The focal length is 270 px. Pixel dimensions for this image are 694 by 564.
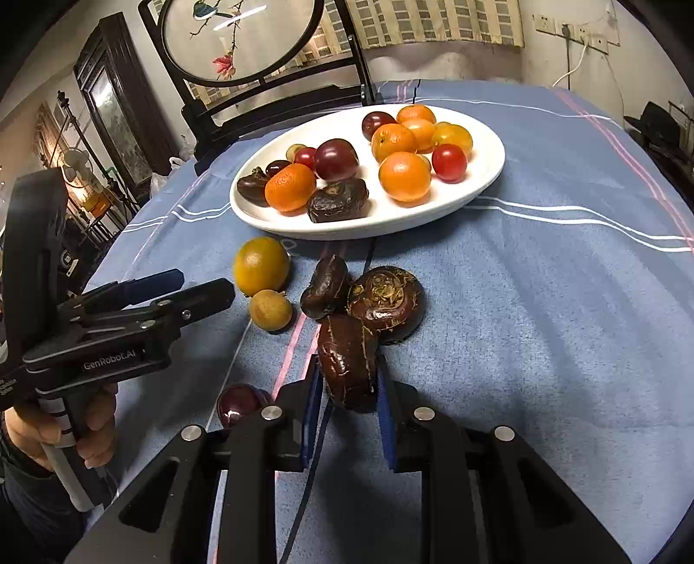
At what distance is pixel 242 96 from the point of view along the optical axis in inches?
13.79

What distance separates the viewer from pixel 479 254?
14.7 cm

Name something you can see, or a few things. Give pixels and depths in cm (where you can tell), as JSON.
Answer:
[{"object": "dark water chestnut", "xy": [347, 360]}, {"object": "counter", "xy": [542, 326], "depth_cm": 11.1}]

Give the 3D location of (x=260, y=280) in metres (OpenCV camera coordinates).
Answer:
(-0.055, -0.009, 0.161)

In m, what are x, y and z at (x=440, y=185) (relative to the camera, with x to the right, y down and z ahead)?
(0.075, -0.089, 0.195)

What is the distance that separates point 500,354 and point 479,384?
0.018 m

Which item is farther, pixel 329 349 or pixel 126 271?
pixel 126 271

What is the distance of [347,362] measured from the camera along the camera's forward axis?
105 mm

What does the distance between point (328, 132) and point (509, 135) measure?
0.225 m

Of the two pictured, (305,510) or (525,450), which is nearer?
(525,450)

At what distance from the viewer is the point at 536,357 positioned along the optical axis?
103 millimetres

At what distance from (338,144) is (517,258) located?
167 millimetres

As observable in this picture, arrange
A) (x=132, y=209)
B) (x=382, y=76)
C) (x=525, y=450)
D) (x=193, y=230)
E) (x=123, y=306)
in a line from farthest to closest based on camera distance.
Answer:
(x=132, y=209), (x=382, y=76), (x=193, y=230), (x=123, y=306), (x=525, y=450)

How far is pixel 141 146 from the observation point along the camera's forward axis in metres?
1.005

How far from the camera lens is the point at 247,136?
0.440 metres

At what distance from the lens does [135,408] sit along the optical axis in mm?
150

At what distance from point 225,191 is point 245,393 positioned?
295 mm

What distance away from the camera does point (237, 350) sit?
159 mm
